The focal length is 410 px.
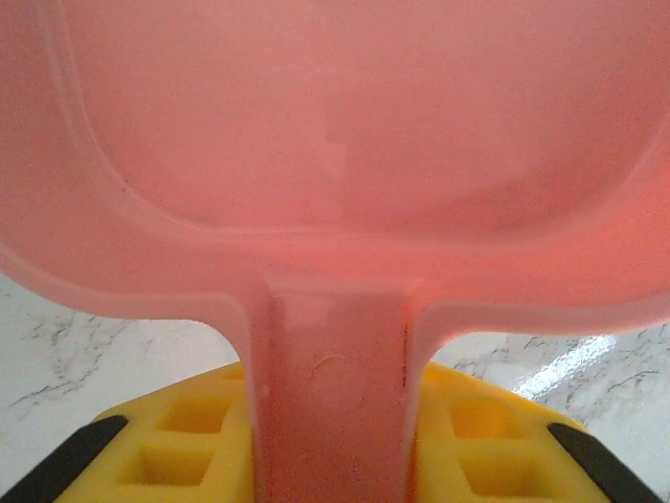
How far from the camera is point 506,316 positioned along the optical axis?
0.06m

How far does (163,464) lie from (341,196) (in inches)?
2.49

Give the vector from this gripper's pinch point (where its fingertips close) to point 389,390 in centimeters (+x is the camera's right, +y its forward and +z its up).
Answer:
(0.8, -3.3, 0.8)

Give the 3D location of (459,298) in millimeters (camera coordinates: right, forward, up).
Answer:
(19, 62, -7)

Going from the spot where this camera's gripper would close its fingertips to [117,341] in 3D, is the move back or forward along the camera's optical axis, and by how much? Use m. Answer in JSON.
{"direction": "forward", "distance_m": 0.113}

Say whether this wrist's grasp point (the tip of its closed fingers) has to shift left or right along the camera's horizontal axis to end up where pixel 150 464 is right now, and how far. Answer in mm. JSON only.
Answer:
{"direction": "left", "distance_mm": 28}

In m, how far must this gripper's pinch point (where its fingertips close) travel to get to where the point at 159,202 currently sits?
0.06

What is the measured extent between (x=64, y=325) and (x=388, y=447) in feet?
0.68

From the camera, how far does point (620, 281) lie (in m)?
0.07

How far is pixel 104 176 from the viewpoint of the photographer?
0.310ft

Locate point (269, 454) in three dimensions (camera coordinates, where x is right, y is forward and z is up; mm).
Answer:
(-10, 63, -31)

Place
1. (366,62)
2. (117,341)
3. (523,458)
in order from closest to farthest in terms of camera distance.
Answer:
(523,458) → (366,62) → (117,341)

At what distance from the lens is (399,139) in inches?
3.63

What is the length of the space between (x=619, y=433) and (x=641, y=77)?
0.21 meters

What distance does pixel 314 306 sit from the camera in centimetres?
6.3

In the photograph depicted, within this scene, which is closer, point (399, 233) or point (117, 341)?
point (399, 233)

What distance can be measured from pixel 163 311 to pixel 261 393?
0.02 metres

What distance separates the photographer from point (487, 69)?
8.7 centimetres

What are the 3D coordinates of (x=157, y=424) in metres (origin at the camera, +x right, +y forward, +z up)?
(-0.028, 0.065, -0.028)

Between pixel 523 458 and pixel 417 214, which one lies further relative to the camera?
pixel 417 214

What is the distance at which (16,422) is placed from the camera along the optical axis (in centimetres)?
20.3

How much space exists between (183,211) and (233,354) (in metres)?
0.13

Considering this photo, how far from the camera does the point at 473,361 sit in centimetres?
21.7

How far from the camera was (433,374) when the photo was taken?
0.272 feet

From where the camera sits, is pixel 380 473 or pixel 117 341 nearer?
pixel 380 473

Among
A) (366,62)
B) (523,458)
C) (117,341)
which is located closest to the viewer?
(523,458)

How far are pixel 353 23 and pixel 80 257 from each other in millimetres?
72
